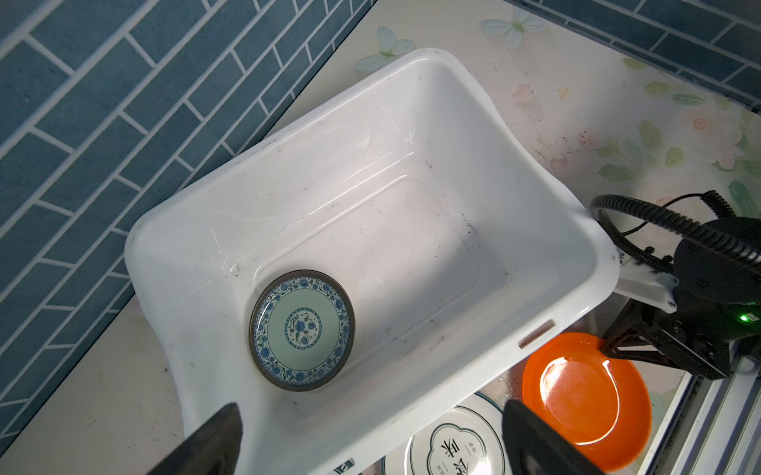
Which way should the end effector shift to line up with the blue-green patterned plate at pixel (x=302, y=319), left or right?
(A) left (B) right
(A)
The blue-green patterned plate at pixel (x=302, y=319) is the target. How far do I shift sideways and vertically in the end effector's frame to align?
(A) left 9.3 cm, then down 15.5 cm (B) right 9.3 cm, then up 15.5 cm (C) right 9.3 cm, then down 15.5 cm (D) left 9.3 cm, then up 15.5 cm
(A)
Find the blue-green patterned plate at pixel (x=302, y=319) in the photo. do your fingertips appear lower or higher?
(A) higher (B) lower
(B)
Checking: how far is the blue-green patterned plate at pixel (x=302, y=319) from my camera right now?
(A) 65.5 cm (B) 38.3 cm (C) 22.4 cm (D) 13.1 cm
(B)
